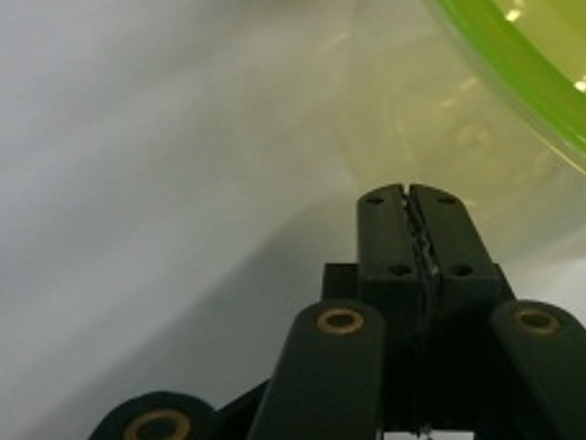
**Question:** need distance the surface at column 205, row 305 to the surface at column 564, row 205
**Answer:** Approx. 9.1 centimeters

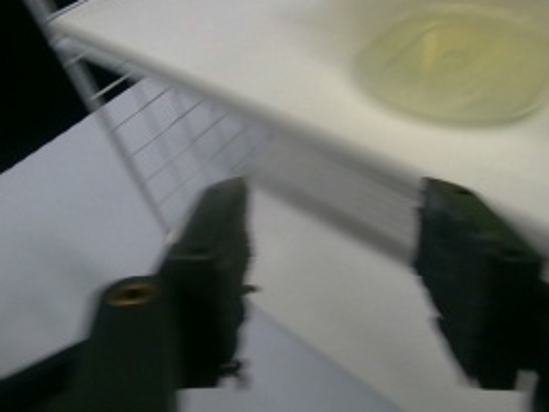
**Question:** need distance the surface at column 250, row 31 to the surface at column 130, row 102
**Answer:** Approx. 37.1 centimeters

